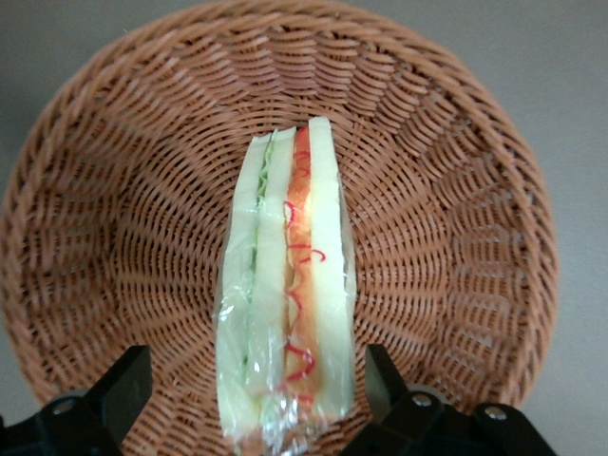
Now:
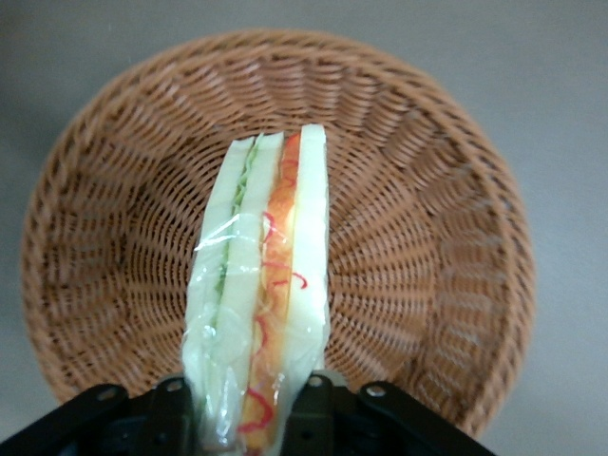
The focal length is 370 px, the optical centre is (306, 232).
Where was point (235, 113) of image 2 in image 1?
[238, 92]
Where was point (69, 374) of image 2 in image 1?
[50, 370]
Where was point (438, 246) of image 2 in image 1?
[451, 242]
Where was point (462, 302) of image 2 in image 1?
[475, 302]
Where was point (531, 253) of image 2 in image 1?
[555, 251]
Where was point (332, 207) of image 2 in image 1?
[342, 196]
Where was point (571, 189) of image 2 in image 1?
[593, 186]
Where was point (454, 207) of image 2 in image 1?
[472, 200]
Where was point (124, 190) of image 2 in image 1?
[116, 171]
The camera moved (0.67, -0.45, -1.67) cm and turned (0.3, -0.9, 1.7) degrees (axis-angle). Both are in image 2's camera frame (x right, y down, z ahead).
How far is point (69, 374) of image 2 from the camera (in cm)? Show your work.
In image 1: (50, 370)
Lens distortion: small
With the camera's turn undone = (50, 370) rotated by (-0.3, 0.9, -1.7) degrees = (62, 378)
Disparity in x = 62 - 69 = -7 px, too small to triangulate
Depth ~ 22.9 cm
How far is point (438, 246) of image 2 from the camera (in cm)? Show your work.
In image 1: (451, 242)
Lens distortion: small
With the camera's turn undone = (451, 242) rotated by (-0.3, 0.9, -1.7) degrees = (458, 240)
Disparity in x = 458 - 438 = 20 px
Pixels from centre = 458 - 306 = 152 px
Depth = (focal length * move right - pixels from centre * move ahead) / disparity = (370 * 0.67 - 152 * (-1.67)) / 20 = (247.9 - (-253.84)) / 20 = 501.74 / 20 = 25.1 cm
